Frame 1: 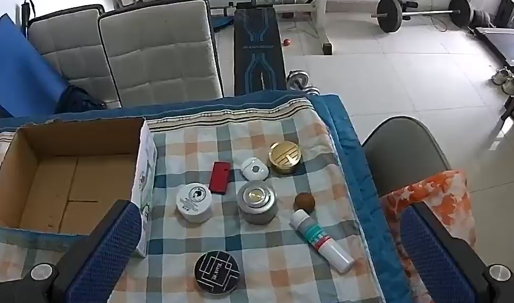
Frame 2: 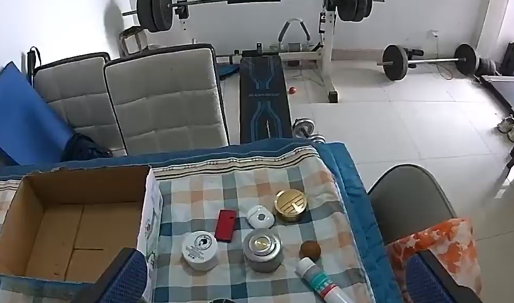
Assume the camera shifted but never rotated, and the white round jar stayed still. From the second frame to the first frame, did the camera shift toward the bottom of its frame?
Yes.
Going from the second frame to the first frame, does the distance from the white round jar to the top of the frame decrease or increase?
Decrease.
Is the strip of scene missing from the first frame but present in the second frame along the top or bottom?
Top.
